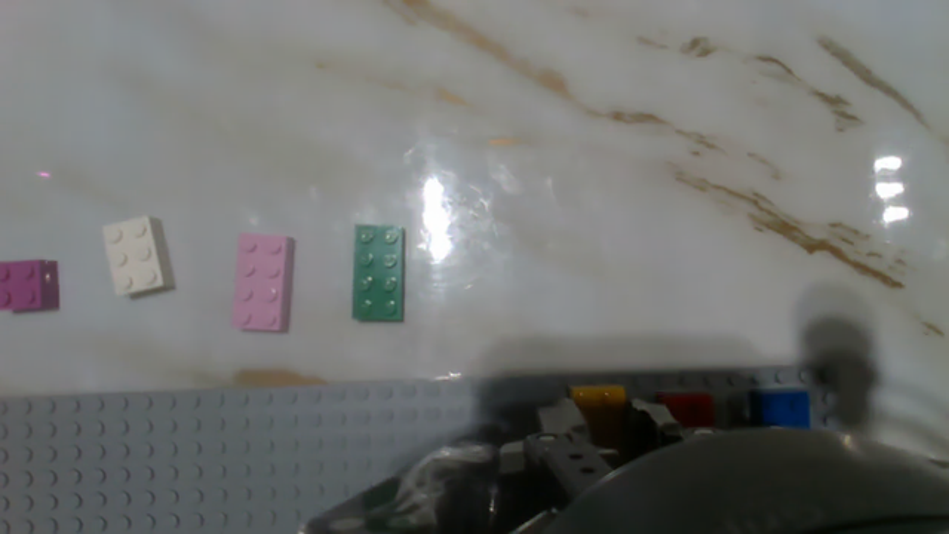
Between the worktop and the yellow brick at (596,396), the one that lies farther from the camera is the worktop.
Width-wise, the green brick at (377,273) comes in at 0.017 m.
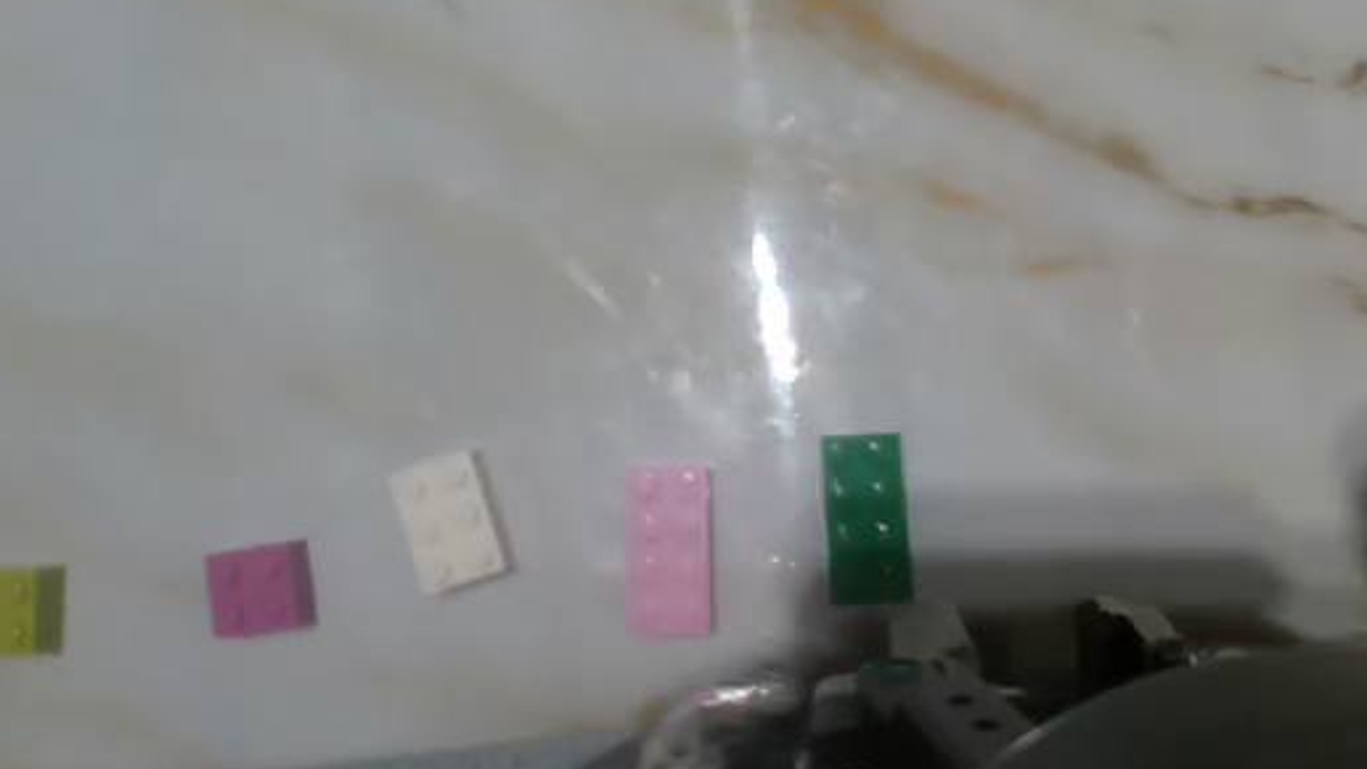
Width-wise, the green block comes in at 0.016 m.
